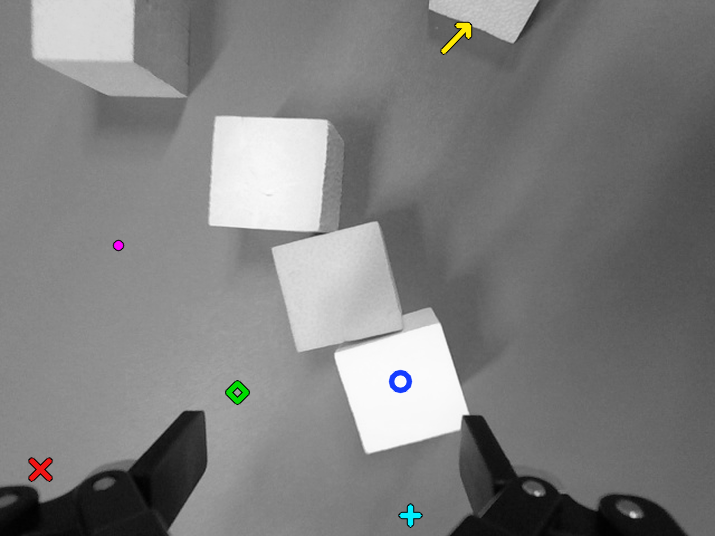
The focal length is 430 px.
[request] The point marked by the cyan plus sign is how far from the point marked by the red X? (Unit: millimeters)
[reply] about 280 mm
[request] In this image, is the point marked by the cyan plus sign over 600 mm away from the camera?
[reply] no
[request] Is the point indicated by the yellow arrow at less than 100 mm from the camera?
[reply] no
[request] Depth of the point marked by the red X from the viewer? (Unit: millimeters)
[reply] about 327 mm
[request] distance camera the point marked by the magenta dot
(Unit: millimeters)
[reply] about 307 mm
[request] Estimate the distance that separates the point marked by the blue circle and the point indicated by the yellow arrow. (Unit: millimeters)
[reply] about 226 mm
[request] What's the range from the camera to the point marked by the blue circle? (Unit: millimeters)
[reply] about 236 mm
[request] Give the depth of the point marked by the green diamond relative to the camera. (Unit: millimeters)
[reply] about 308 mm
